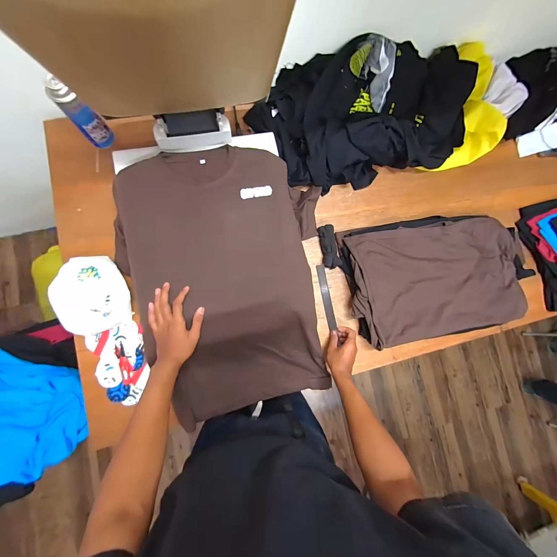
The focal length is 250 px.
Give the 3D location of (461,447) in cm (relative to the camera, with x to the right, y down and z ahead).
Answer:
(115.7, 107.2, 157.8)

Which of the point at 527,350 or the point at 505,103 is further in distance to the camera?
the point at 527,350

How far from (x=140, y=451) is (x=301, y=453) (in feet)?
0.867

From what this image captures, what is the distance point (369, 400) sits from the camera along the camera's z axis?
1527 mm

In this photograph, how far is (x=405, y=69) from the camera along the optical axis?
74.8 centimetres

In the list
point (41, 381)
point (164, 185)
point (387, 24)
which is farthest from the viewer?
point (387, 24)

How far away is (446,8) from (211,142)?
1.052m

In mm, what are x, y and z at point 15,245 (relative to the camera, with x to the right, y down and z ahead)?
(-1449, -182, 1373)

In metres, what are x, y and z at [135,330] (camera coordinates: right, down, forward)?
(-0.380, 0.137, 0.659)

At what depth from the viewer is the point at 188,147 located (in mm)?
635

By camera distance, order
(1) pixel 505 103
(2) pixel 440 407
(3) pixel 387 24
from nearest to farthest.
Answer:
(1) pixel 505 103, (3) pixel 387 24, (2) pixel 440 407

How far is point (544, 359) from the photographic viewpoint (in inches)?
66.99

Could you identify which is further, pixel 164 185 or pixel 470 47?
pixel 470 47

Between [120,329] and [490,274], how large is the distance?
1.094m

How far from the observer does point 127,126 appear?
2.352ft

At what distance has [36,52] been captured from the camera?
1.340 feet

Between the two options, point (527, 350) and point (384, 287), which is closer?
point (384, 287)

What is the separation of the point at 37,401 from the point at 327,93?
118.8cm

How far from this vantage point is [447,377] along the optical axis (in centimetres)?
157.2

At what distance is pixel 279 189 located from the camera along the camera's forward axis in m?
0.649

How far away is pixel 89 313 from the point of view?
2.083 ft

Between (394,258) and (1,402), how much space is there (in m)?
1.177

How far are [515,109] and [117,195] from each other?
1221 millimetres
